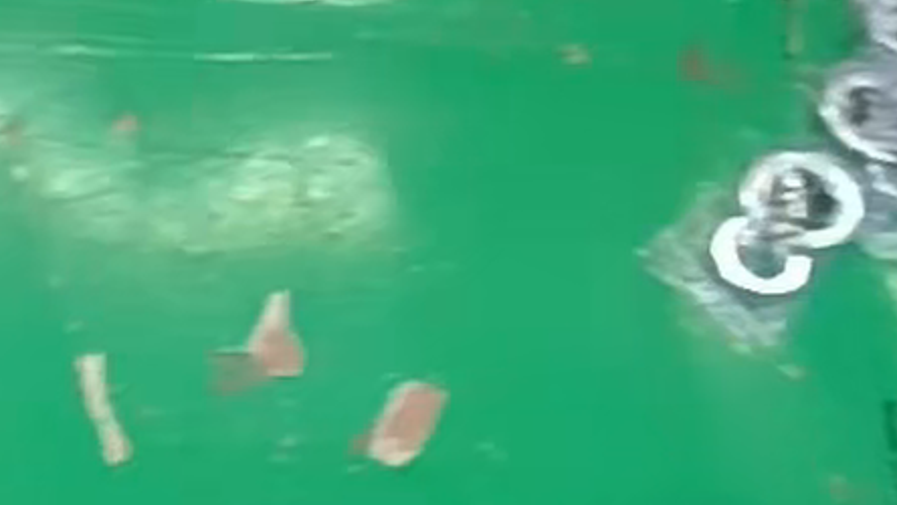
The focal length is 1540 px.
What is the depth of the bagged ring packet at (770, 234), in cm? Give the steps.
Endpoints: (694, 312), (843, 163)
Actual span ≈ 6.8 cm
Span in the image = √((843 - 694)² + (312 - 163)²) = 211 px
Depth = focal length · actual span / span in the image = 1540 · 6.8 / 211 = 49.6 cm
